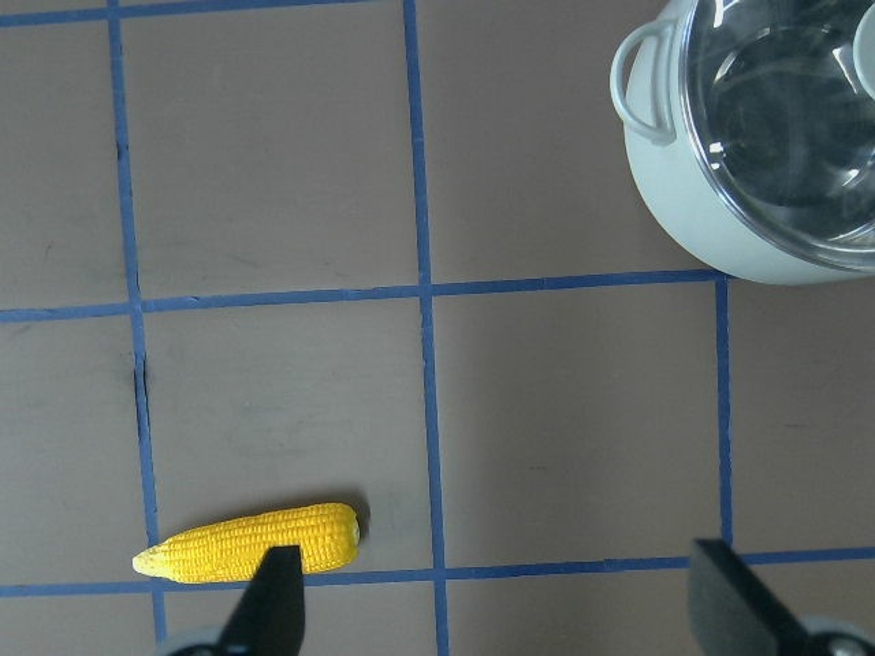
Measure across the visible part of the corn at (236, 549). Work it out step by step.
Physical span ≈ 18.7 cm
Endpoints: (133, 565), (359, 532)
Span in the image = √((359 − 133)² + (565 − 532)²) = 228 px
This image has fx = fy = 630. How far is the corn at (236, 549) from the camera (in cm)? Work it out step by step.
Depth = focal length × physical span / span in the image = 630 × 18.7 / 228 = 51.7 cm
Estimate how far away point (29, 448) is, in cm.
53.0
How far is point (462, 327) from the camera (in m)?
0.52
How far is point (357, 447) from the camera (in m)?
0.53
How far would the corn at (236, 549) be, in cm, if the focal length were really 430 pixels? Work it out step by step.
Depth = focal length × physical span / span in the image = 430 × 18.7 / 228 = 35.3 cm
